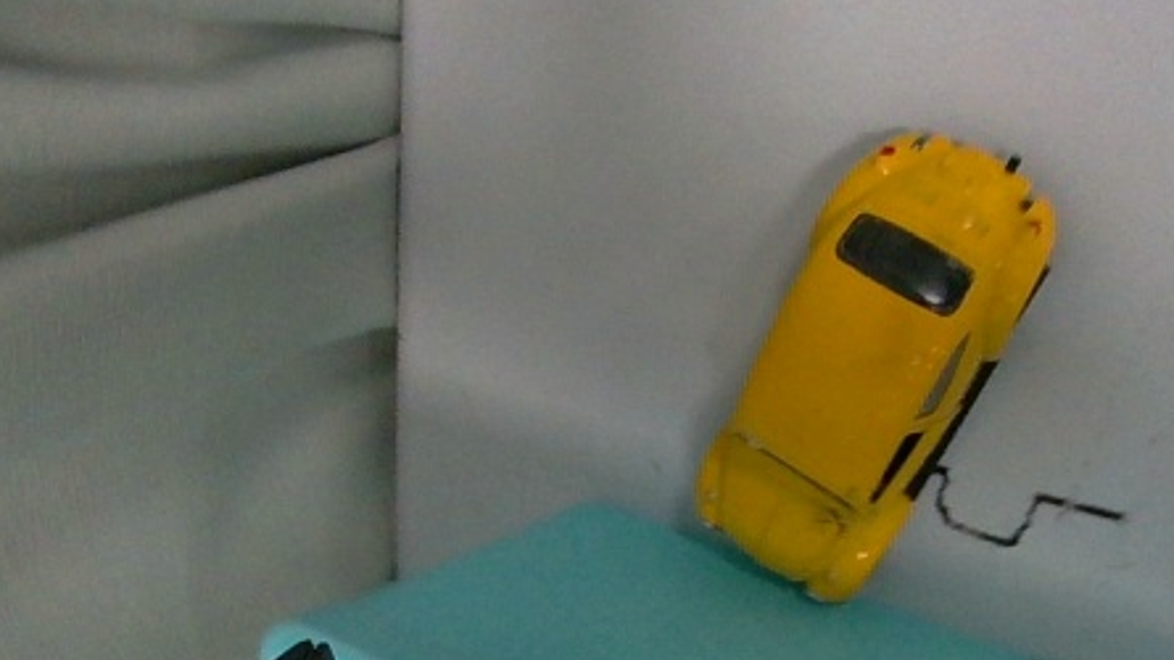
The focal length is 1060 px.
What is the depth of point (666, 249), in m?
0.27
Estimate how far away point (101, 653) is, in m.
0.26
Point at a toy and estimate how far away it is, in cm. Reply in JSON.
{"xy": [879, 360], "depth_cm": 20.9}
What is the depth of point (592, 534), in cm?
27.6
